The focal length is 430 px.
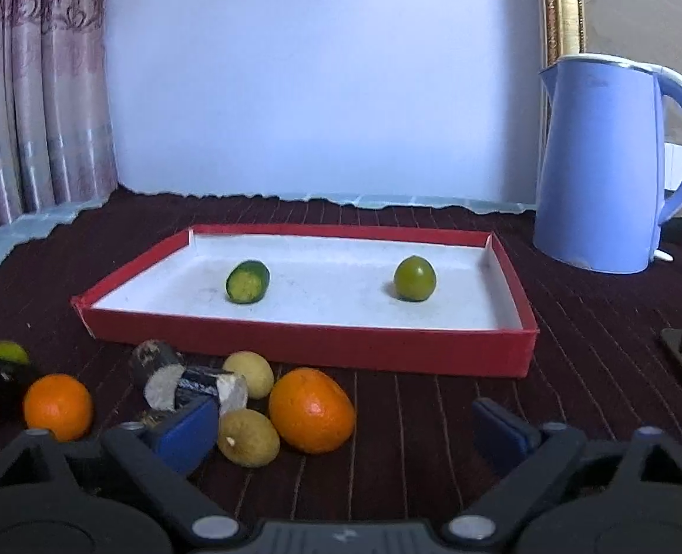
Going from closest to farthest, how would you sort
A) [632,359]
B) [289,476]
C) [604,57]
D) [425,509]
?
[425,509] < [289,476] < [632,359] < [604,57]

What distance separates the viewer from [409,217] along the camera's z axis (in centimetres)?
59.5

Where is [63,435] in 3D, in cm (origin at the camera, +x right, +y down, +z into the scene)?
(-14.9, 8.3, 18.9)

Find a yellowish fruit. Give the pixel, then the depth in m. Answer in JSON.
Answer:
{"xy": [249, 438], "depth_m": 0.188}

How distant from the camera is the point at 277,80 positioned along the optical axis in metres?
0.984

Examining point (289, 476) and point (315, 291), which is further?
point (315, 291)

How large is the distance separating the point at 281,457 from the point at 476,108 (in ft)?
2.796

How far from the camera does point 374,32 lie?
86.4 cm

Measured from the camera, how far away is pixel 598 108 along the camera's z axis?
37.5 centimetres

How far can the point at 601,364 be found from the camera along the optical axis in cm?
25.6

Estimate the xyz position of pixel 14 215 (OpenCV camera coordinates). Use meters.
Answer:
(-0.834, -0.166, 0.886)

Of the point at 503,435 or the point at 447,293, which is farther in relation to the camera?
the point at 447,293

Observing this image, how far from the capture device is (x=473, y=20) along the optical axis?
78.2cm

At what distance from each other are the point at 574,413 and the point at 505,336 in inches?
2.43

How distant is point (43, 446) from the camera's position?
69mm

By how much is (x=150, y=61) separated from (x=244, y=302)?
1.079m

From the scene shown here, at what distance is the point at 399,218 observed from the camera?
58.8 centimetres

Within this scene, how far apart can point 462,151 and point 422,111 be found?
0.123 metres

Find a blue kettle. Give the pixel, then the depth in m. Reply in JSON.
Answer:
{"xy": [602, 163], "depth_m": 0.389}
